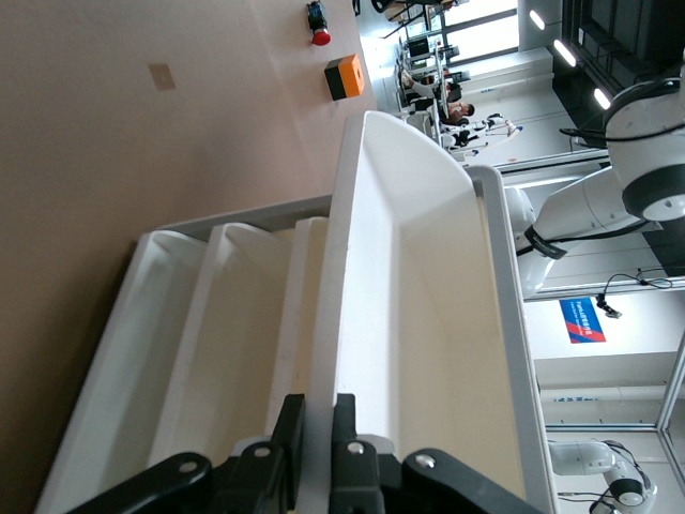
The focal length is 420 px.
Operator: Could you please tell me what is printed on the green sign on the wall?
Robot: The sign is blue and red, not green.
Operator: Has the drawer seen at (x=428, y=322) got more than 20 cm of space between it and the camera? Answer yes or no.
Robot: Yes.
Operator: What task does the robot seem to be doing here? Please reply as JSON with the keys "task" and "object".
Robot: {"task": "gripping or handling a container", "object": "white open bin"}
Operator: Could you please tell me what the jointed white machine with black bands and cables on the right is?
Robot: A robot arm
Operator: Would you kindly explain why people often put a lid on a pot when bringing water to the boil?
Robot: A lid keeps heat and steam in, so the water boils faster.
